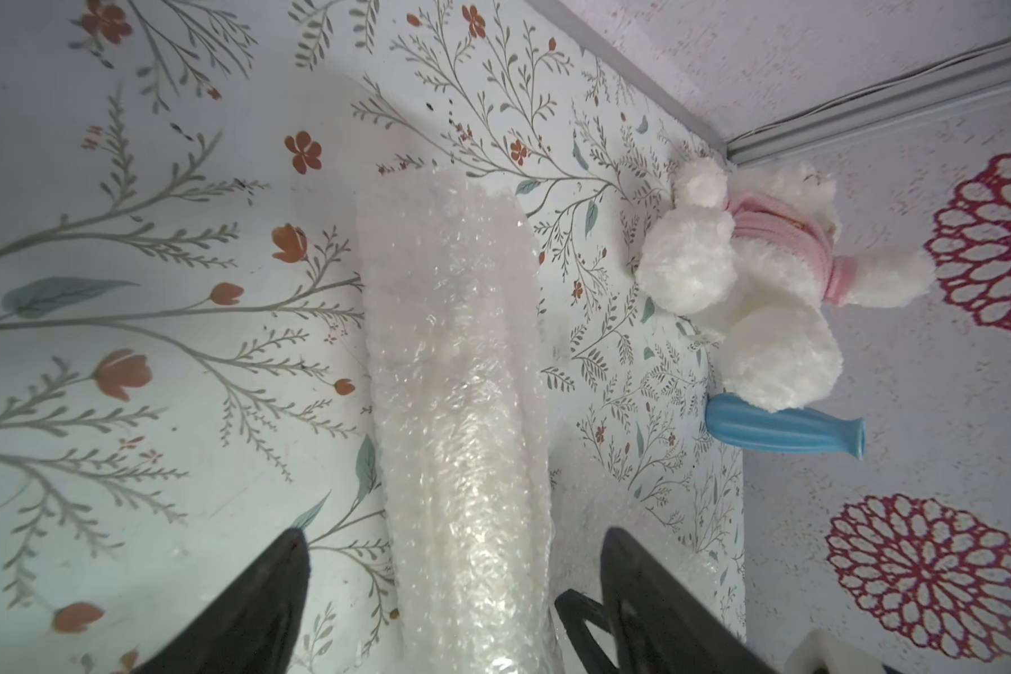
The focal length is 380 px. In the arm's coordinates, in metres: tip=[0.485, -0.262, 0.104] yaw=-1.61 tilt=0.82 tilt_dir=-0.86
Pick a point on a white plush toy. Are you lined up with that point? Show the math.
White plush toy: at (761, 274)
Where the gripper would land if it went straight down: (331, 463)
Gap right in the picture: about 0.374 m
Gap up in the picture: about 0.114 m
Picture right, in the arm's axes = (cos(yaw), sin(yaw)) = (cos(-1.61), sin(-1.61)) = (-0.039, -0.999)
Picture up, in the arm's axes = (-sin(yaw), cos(yaw)) = (0.999, -0.039)
Move = gap right * picture right + gap up * picture up = 0.374 * (-0.039, -0.999) + 0.114 * (0.999, -0.039) = (0.099, -0.378) m
New position = tip + move = (0.485, -0.262) + (0.099, -0.378) = (0.584, -0.640) m
Distance to move = sqrt(0.099^2 + (-0.378)^2) = 0.391 m
Lined up (within 0.02 m)? 0.391 >= 0.02, so no
